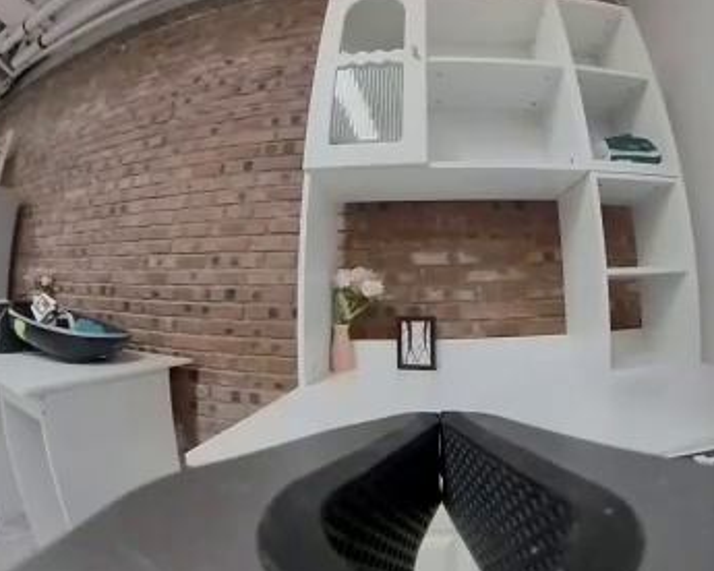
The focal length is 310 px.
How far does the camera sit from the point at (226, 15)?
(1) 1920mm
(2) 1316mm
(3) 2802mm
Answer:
(2) 1316mm
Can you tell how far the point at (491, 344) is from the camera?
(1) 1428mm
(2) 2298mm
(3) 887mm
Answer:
(3) 887mm
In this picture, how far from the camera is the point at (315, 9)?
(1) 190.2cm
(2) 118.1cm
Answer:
(2) 118.1cm
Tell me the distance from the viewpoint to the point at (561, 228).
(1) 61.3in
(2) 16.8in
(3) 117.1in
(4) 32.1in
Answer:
(4) 32.1in
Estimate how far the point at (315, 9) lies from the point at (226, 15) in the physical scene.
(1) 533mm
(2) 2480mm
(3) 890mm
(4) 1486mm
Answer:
(1) 533mm
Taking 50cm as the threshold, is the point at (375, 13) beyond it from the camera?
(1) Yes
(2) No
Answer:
(1) Yes
